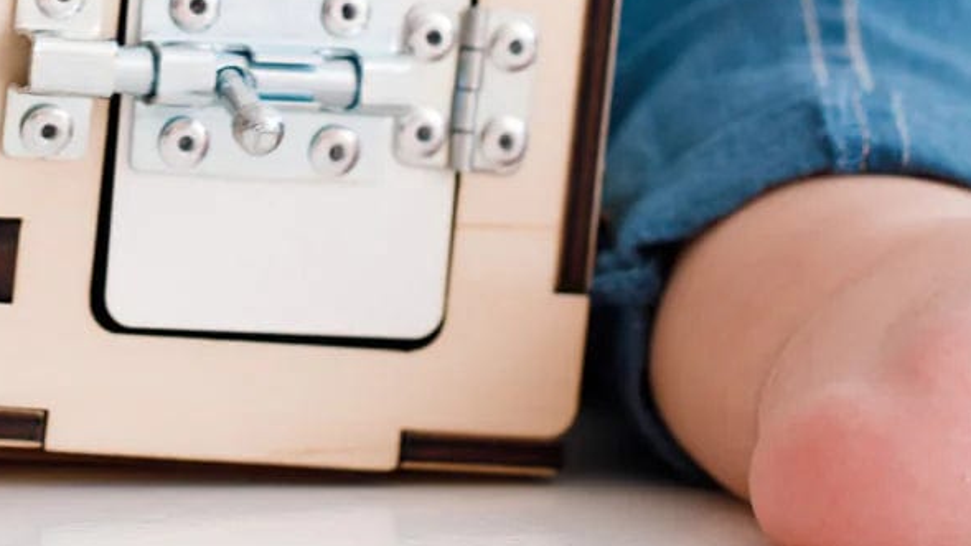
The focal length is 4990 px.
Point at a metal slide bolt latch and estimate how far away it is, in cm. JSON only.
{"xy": [266, 71], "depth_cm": 72.8}
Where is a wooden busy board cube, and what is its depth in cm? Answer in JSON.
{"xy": [145, 47], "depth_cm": 72.4}
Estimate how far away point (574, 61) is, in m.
0.748
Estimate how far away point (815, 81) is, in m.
0.787
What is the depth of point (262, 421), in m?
0.741
